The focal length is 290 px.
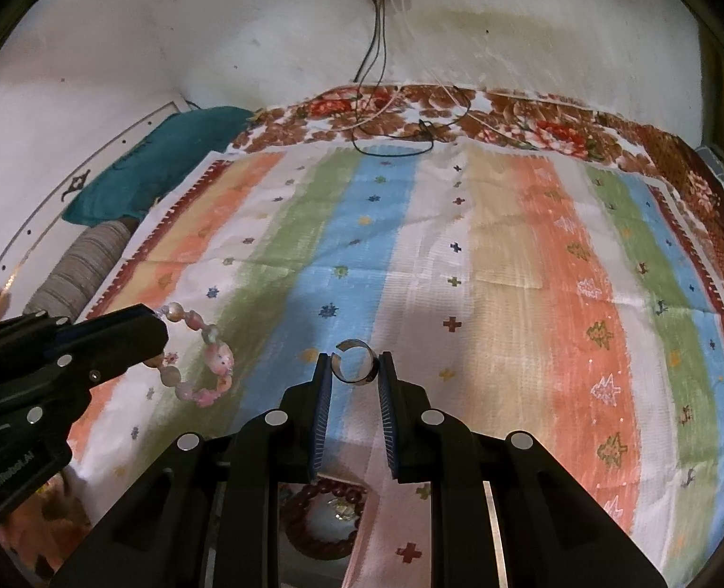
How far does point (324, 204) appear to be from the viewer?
0.483 m

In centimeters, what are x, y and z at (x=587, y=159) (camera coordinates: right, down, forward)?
(54.8, -32.5, 48.9)

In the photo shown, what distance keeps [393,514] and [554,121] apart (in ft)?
2.926

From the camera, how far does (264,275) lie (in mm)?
395

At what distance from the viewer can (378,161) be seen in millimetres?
557

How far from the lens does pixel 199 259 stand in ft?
1.469

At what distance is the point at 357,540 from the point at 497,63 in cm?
105.5

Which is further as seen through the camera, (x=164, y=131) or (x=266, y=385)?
(x=164, y=131)

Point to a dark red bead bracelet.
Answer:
(323, 520)

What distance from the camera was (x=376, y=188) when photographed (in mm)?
492

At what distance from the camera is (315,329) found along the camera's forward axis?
32.6cm

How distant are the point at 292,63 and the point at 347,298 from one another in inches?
35.93

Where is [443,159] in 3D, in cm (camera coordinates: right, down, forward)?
(16.4, -27.1, 52.6)

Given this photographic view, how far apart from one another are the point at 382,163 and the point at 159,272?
1.600ft

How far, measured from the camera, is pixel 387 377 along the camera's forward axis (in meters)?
0.101

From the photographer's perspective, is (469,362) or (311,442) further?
(469,362)

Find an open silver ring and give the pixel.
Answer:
(353, 361)

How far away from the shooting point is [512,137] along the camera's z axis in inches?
22.36

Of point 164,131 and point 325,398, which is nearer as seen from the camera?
point 325,398
